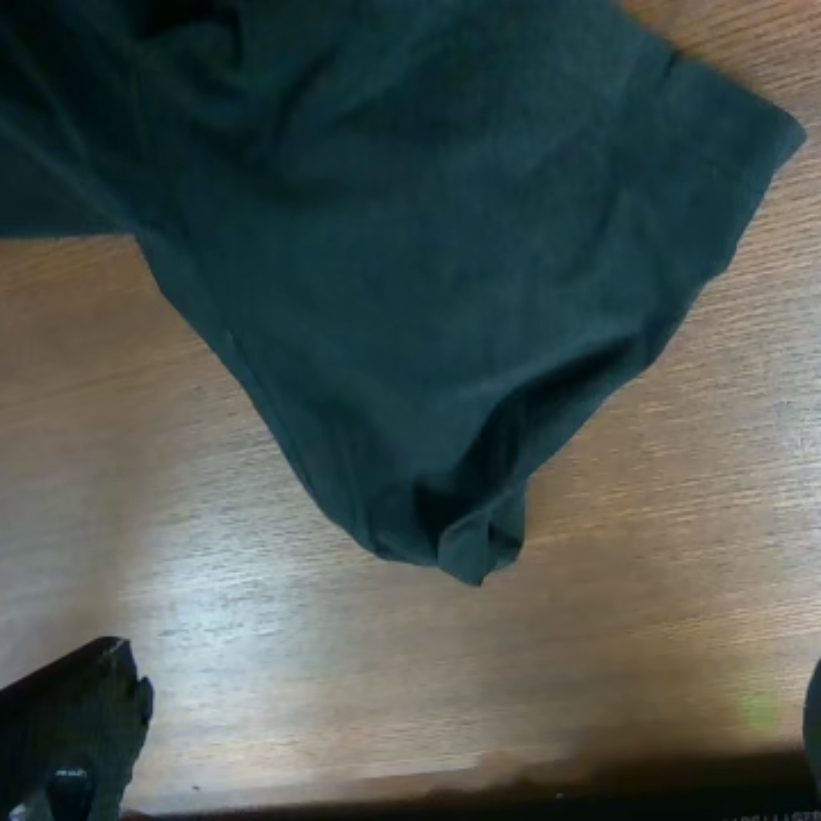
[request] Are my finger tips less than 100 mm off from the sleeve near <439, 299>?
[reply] no
